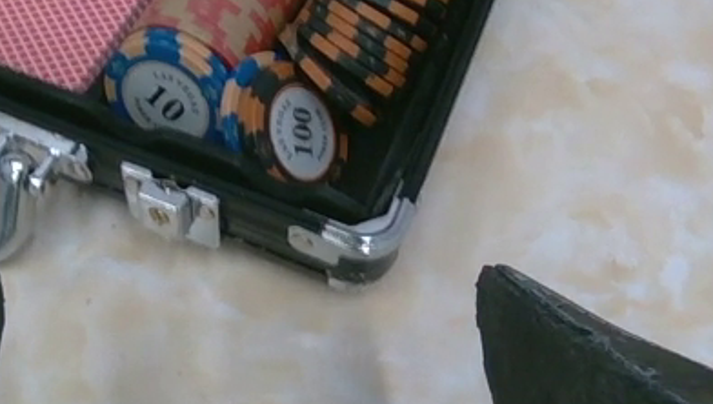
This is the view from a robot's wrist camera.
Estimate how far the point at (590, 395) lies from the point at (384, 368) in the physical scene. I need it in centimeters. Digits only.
11.7

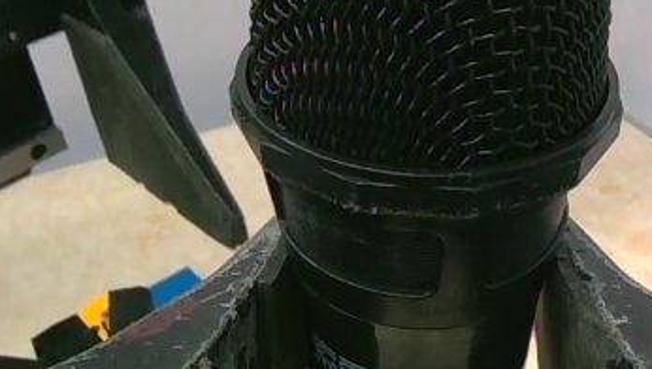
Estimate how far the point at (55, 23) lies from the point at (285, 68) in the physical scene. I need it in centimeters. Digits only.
19.6

